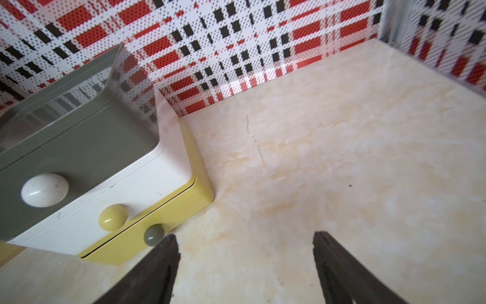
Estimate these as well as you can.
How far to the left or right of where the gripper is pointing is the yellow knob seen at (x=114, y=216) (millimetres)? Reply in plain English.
The horizontal offset in the image from the tool tip to the yellow knob seen at (x=114, y=216) is 158 mm left.
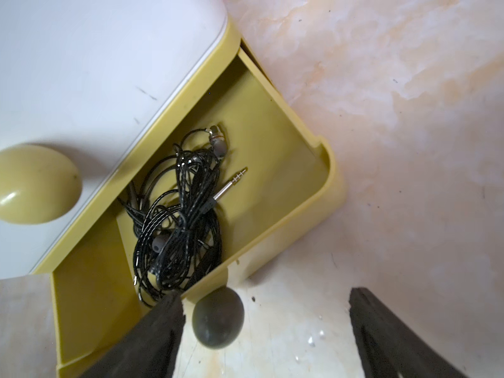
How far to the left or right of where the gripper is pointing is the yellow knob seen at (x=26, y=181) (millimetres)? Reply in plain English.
The horizontal offset in the image from the tool tip to the yellow knob seen at (x=26, y=181) is 87 mm left.
